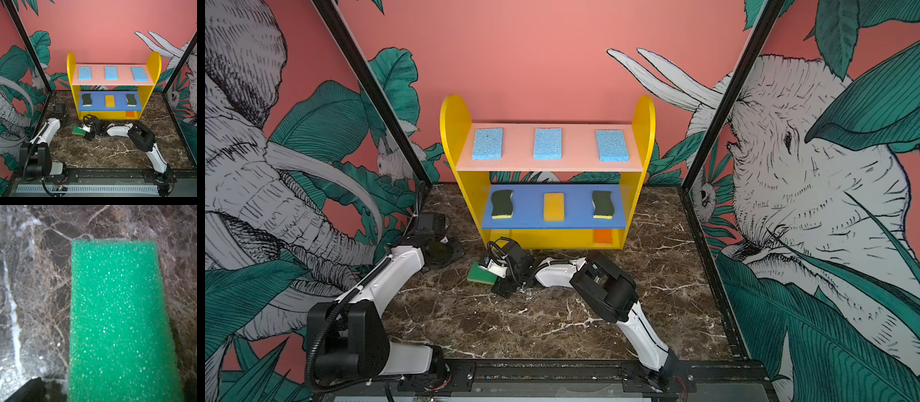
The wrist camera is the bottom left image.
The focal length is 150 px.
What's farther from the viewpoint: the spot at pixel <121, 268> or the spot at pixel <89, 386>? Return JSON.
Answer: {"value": "spot at pixel <121, 268>"}
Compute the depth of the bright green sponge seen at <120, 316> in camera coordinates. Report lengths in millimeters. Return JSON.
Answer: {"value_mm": 114}
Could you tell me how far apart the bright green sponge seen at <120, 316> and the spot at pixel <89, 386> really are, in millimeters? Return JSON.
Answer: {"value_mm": 51}
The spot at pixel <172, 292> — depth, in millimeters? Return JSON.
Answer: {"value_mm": 125}
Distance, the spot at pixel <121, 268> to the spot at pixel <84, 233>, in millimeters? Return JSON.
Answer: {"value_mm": 50}
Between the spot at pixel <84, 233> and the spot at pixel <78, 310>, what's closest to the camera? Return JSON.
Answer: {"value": "spot at pixel <78, 310>"}
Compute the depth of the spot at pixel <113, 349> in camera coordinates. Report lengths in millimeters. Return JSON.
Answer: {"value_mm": 107}
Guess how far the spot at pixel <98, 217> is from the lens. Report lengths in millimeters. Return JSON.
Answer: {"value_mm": 149}
